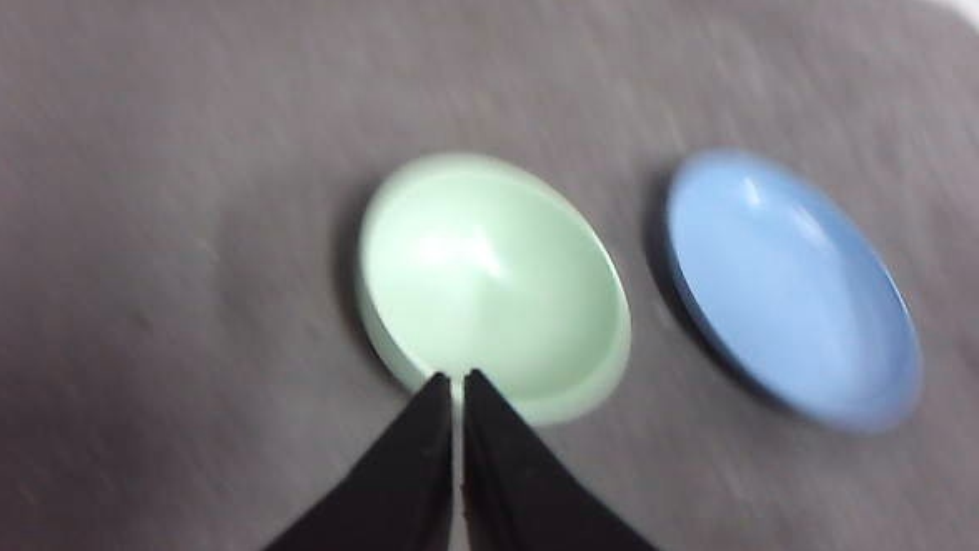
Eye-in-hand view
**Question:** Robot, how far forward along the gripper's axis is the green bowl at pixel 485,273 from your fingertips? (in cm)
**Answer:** 26.6 cm

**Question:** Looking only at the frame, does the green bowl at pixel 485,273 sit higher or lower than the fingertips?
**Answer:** Higher

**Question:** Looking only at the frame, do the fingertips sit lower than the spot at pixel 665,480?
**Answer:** No

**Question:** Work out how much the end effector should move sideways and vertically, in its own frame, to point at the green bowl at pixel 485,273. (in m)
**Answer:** Right 0.013 m; down 0.103 m

